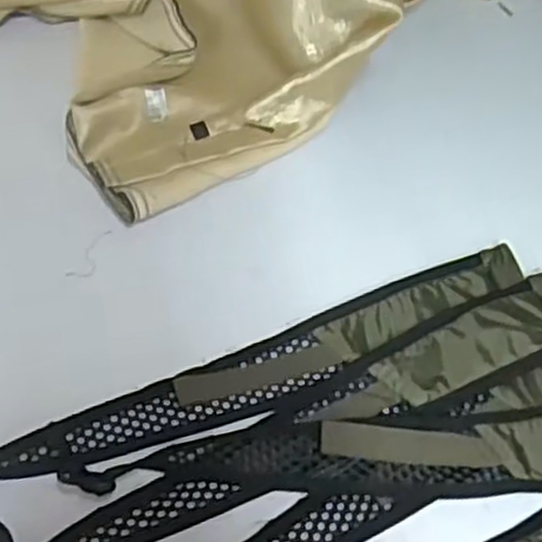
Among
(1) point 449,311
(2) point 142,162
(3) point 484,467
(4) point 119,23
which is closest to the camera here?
(3) point 484,467

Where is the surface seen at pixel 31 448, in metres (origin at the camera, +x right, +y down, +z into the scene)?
(-0.162, 0.119, 0.540)

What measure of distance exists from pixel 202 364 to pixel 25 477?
145mm

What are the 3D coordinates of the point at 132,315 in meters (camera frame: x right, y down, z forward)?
(-0.109, 0.035, 0.628)

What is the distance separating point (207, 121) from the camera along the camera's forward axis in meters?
0.746

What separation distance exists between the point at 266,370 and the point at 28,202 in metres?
0.267

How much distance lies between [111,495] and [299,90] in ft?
1.283

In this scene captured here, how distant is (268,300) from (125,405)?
13.7 cm

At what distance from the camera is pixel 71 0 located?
82.2cm

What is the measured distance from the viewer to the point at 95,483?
1.658 ft

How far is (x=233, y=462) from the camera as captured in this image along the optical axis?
535 millimetres

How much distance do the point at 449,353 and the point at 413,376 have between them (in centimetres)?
3.5

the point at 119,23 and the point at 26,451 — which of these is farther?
the point at 119,23

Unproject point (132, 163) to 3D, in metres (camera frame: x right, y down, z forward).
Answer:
(-0.123, -0.095, 0.696)

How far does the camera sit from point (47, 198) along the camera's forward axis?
694mm

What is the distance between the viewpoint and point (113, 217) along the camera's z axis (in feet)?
2.236

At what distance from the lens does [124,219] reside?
2.199ft

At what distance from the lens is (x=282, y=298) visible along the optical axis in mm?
628

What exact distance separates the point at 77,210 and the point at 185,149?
0.111 meters

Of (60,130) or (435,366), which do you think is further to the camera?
(60,130)

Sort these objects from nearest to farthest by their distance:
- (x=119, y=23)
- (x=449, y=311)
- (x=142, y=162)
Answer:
(x=449, y=311)
(x=142, y=162)
(x=119, y=23)

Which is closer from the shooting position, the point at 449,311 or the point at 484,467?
the point at 484,467

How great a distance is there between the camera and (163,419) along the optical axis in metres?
0.563
